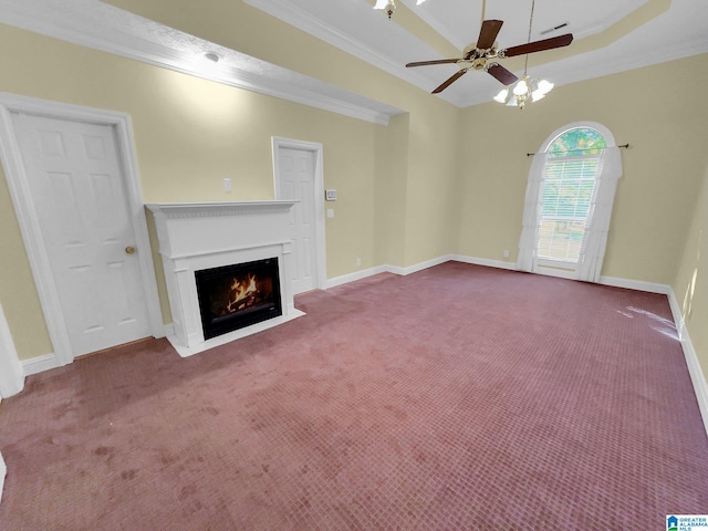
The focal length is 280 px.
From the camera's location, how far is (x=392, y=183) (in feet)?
15.8

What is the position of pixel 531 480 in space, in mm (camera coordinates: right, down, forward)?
(897, 1087, 1414)

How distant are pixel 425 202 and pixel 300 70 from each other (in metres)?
3.07

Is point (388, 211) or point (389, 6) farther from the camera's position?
point (388, 211)

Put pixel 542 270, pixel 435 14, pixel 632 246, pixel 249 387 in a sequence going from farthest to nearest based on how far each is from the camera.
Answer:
pixel 542 270 → pixel 632 246 → pixel 435 14 → pixel 249 387

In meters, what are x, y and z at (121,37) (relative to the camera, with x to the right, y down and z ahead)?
(-1.87, -1.84, 2.25)

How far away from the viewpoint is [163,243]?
2.60m

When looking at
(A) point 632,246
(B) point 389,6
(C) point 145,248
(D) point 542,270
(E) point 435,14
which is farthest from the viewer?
(D) point 542,270

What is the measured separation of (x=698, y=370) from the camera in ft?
6.81

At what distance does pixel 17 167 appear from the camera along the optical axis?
2.03 meters

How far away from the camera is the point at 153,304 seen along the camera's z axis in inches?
110

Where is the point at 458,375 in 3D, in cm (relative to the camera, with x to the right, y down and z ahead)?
(84, 88, 224)

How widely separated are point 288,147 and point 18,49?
2242mm

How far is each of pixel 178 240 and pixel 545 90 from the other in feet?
11.5

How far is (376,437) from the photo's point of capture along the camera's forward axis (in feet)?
5.47

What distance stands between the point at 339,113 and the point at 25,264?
3683 mm

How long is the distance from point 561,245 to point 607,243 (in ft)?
1.96

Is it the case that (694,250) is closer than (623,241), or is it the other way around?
(694,250)

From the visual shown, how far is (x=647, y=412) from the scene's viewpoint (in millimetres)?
1851

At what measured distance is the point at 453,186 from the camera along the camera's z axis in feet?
19.1

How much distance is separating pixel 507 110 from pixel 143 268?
19.5 ft

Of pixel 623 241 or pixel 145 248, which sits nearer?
pixel 145 248

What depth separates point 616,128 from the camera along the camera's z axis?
13.3 ft
